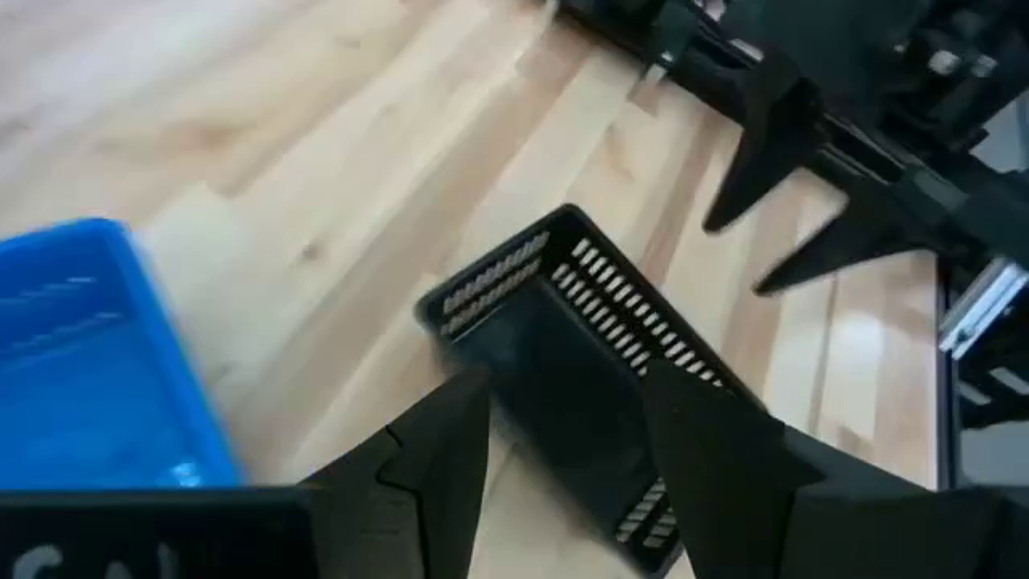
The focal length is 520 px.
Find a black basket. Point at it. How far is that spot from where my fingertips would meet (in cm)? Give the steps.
Where the fingertips would meet: pixel (567, 387), depth ≈ 11.0 cm
Black basket: pixel (549, 312), depth ≈ 31.1 cm
Forward = object depth - fingertip depth = 31.1 - 11.0 = 20.1 cm
Right of the fingertips ≈ 0.8 cm
Down from the fingertips ≈ -0.9 cm
Straight-line distance = √(forward² + right² + down²) = √(20.1² + 0.8² + (-0.9)²) = 20.1 cm
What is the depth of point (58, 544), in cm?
3.6
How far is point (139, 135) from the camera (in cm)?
28.4
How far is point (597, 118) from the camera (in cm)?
40.9
